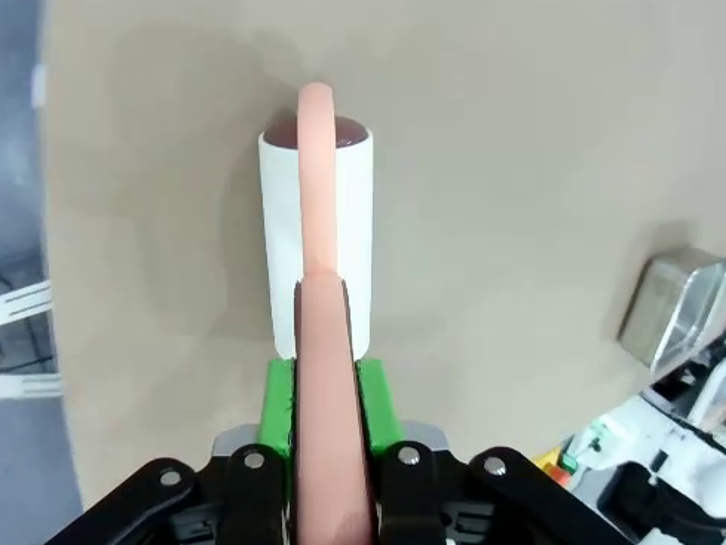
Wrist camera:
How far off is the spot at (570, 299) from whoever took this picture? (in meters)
0.440 meters
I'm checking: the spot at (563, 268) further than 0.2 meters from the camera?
Yes
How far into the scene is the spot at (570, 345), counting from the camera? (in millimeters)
481 millimeters
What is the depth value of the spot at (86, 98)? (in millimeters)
168 millimeters
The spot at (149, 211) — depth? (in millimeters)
202 millimeters
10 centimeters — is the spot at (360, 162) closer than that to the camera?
No
